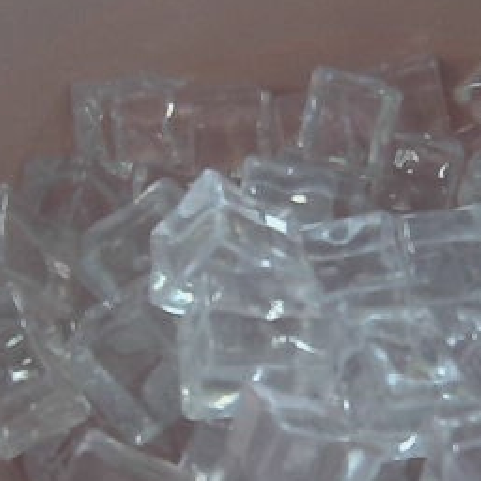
If air were blown at the ice located at 348,119 from the photo's middle outward, which way would the ice located at 348,119 be pushed, left or right? Return JSON.
Answer:
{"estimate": "right"}
Which side of centre, right or left, is the only one the ice located at 348,119 is present in? Return JSON.
Answer:
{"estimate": "right"}
